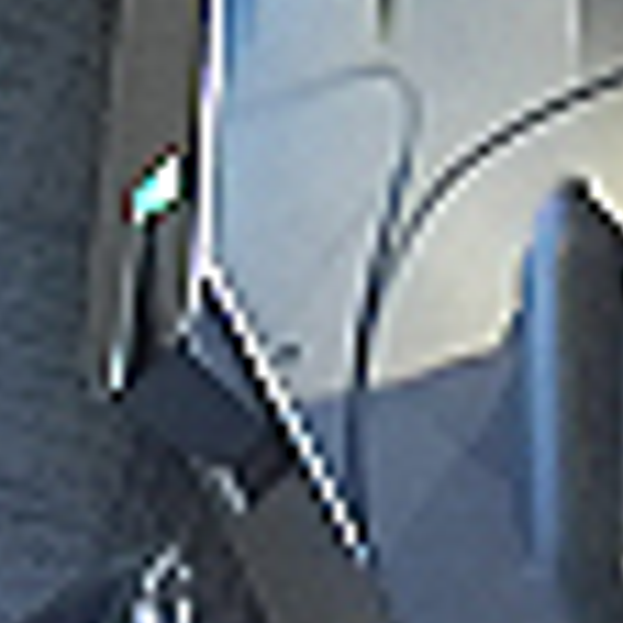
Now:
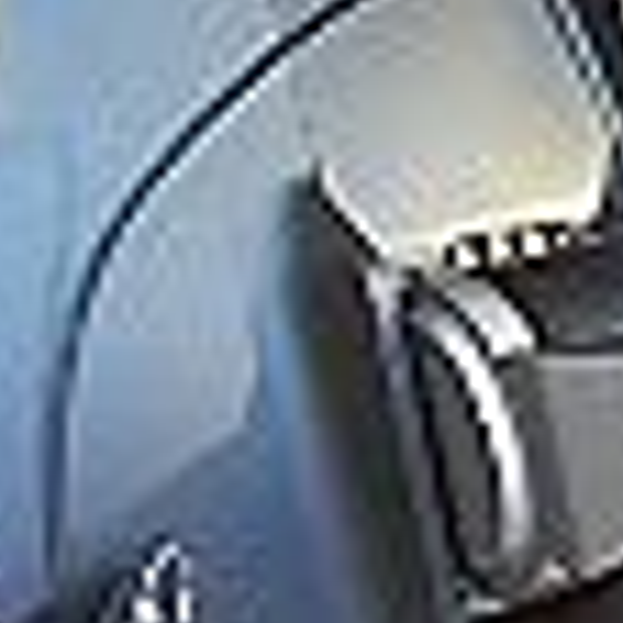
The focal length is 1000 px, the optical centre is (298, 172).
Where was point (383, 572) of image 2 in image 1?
[584, 489]
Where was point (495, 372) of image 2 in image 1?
out of view
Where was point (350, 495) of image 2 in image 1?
[571, 424]
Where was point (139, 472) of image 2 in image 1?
[424, 359]
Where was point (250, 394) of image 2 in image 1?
[509, 328]
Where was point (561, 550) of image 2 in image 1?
out of view
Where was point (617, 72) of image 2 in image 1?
out of view
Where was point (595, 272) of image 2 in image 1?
out of view
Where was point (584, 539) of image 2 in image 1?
out of view
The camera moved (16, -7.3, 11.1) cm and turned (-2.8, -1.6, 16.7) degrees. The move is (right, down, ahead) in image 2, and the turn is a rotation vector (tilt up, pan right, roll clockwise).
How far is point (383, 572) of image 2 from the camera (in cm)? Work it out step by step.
Match in image 1: (584, 489)
Lens distortion: small
With the camera's turn undone = (584, 489) rotated by (2.8, 1.6, -16.7) degrees = (683, 341)
Disparity in x = 683 − 383 = 300 px
Pixels from centre = 683 − 298 = 385 px
Depth = (focal length × move right − pixels from centre × move ahead) ÷ disparity = (1000 × 16 − 385 × 11.1) ÷ 300 = (16000 − 4273.5) ÷ 300 = 11726.5 ÷ 300 = 39.1 cm
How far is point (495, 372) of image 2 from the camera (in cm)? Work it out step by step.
Match in image 1: out of view, so can't triangulate
Depth by eye ≈ 35.7 cm
